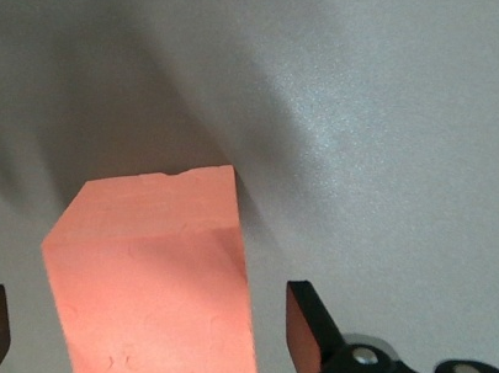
To face the orange block head-on, the arm should shift in its camera frame up.
Measured from the camera, the orange block is 146 mm away.
